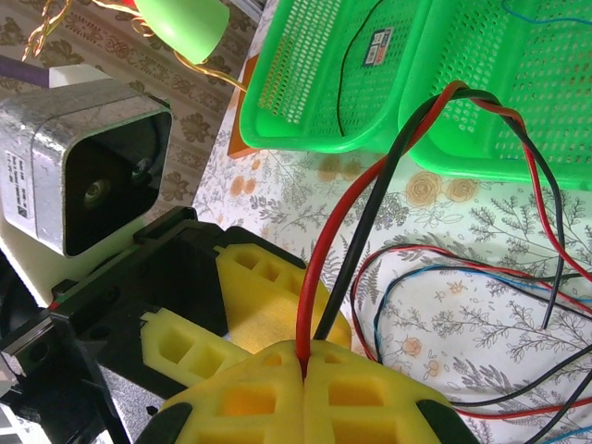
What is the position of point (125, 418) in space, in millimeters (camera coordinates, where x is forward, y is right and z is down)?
(105, -51, 58)

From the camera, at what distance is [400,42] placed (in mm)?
458

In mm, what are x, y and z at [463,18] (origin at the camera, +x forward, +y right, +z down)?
(322, 149, -183)

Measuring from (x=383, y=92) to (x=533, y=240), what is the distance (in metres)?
0.255

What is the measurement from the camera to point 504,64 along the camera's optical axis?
348 millimetres

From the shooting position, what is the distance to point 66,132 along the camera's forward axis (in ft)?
0.276

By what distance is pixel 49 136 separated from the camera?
83mm

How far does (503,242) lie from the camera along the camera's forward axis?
1.028 feet

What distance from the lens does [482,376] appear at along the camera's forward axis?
296 millimetres

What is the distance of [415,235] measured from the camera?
0.375 metres

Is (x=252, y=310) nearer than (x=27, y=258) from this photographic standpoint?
No

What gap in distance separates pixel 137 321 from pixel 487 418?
292 mm

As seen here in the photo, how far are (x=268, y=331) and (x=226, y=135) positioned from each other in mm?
633

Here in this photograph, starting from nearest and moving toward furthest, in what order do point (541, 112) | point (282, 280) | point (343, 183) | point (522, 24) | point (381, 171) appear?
point (381, 171)
point (282, 280)
point (541, 112)
point (522, 24)
point (343, 183)

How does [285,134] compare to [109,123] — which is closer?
[109,123]

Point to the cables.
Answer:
(331, 218)

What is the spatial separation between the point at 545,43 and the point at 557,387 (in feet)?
0.974

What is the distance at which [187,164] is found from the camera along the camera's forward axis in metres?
0.812
